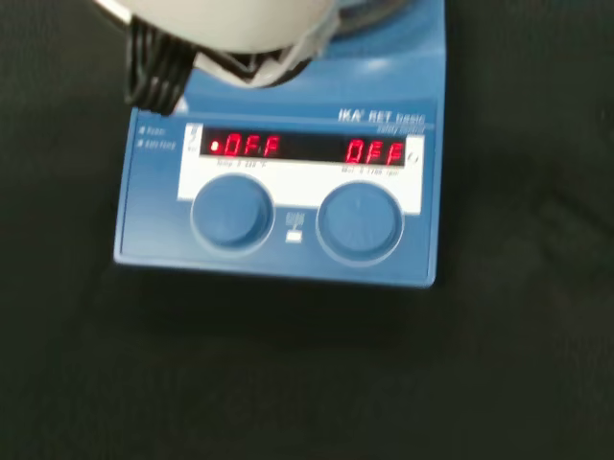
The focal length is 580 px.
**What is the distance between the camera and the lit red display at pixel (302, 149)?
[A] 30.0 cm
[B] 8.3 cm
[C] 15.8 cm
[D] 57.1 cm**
[A] 30.0 cm

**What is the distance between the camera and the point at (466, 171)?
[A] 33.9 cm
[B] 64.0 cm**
[A] 33.9 cm

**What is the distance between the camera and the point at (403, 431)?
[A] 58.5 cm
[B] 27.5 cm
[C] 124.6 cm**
[B] 27.5 cm

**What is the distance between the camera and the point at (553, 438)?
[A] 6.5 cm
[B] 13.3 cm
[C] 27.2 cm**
[C] 27.2 cm

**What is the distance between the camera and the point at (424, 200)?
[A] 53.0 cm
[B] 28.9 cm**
[B] 28.9 cm

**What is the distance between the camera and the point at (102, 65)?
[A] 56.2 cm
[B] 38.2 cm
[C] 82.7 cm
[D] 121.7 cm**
[B] 38.2 cm

